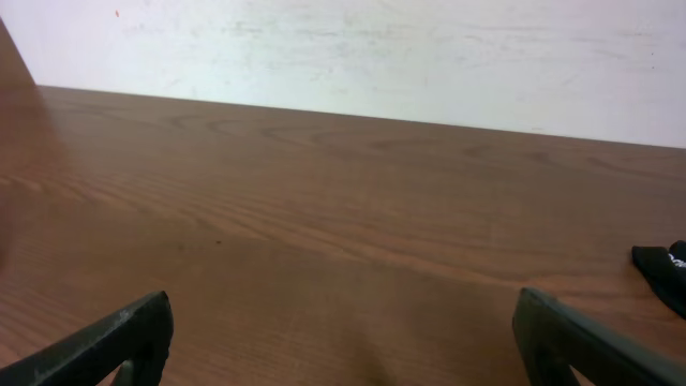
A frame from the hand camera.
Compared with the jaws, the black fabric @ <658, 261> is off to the right.
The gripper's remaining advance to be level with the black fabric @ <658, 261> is 19 centimetres.
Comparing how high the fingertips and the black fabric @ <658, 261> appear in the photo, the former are lower.
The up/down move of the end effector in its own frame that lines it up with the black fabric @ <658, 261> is 12 centimetres down.
